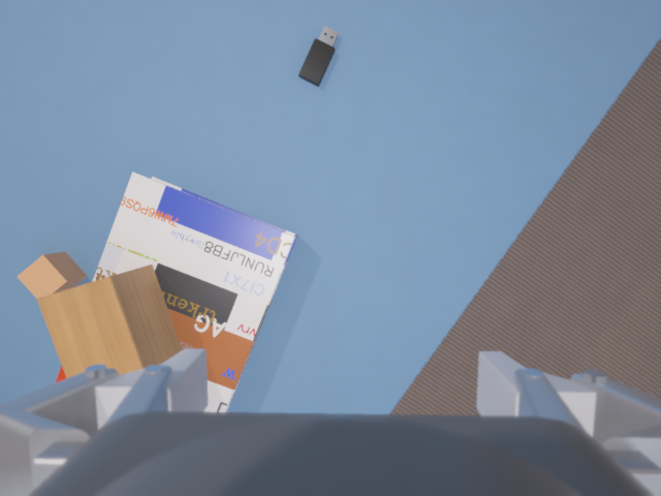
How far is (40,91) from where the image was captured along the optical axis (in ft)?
0.981

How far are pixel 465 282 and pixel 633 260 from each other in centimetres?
89.3

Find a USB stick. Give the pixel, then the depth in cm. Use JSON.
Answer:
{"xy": [319, 57], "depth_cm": 29.7}

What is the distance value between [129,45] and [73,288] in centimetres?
19.4

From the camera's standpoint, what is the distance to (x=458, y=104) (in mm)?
310

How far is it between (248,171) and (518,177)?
0.219 metres

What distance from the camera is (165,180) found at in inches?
12.11

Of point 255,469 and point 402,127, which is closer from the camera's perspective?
point 255,469

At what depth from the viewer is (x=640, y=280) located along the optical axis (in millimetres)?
958

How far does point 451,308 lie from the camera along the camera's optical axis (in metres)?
0.324

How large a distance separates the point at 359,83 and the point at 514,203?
15.9 centimetres

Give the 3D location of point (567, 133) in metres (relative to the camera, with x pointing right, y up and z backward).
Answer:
(0.192, 0.093, -0.315)

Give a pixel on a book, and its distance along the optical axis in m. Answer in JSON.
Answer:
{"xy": [200, 272], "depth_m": 0.281}

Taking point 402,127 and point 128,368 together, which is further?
point 402,127

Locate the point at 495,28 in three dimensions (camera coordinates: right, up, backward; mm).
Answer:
(130, 173, -306)

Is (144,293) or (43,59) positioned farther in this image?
(43,59)

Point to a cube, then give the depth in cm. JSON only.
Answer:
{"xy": [52, 274], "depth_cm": 28.6}

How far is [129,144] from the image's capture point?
11.98 inches

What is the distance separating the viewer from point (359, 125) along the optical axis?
30.9cm

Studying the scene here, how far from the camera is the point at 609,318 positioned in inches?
37.94

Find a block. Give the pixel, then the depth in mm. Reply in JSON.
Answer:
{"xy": [112, 323], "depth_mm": 224}
